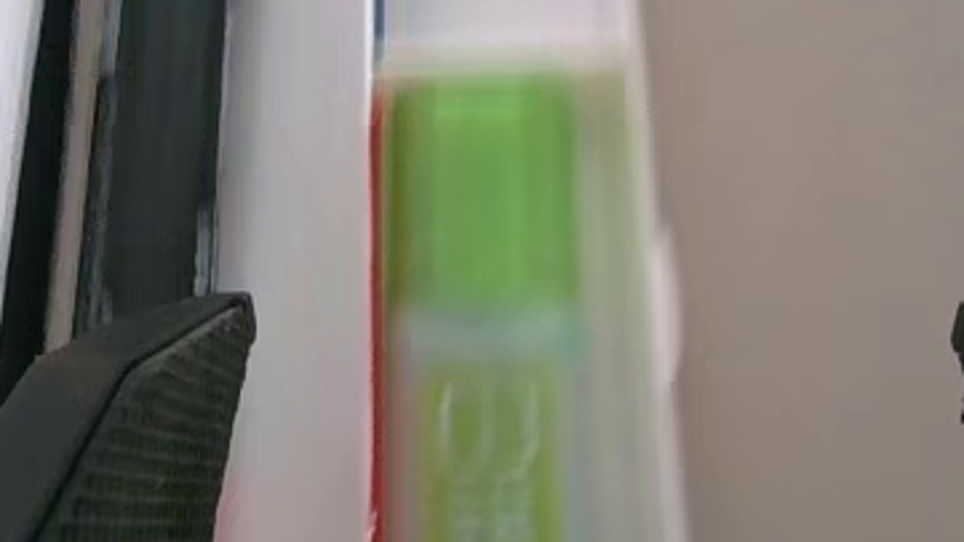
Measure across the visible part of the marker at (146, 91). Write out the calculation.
Actual size ≈ 1.8 cm
Endpoints: (98, 87), (223, 98)
Size in the image = √((223 − 98)² + (98 − 87)²) = 125 px
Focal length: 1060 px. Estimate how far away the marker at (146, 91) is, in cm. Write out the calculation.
Depth = focal length × actual size / size in the image = 1060 × 1.8 / 125 = 15.3 cm
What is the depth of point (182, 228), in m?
0.147
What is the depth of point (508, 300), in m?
0.143
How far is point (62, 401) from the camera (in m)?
0.071
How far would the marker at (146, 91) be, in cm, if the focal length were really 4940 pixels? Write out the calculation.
Depth = focal length × actual size / size in the image = 4940 × 1.8 / 125 = 71.1 cm
